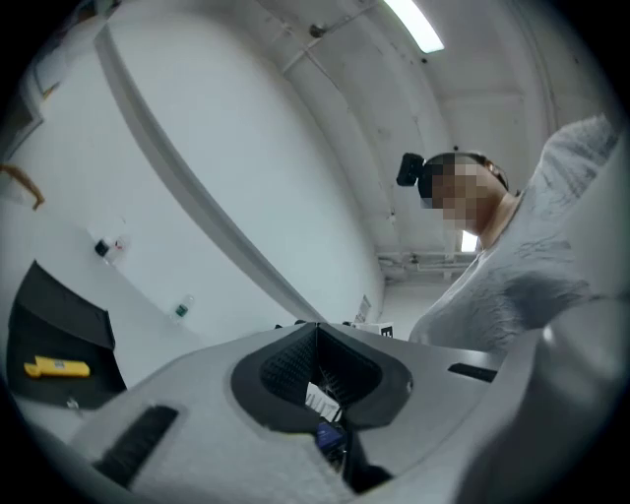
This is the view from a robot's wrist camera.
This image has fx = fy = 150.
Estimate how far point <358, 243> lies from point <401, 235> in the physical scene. 82 cm.
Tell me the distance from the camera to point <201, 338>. 80 cm.
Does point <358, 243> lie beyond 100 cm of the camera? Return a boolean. True
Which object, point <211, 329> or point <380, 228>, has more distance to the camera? Point <380, 228>.
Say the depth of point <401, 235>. 224 cm.
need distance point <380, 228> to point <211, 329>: 241 cm.
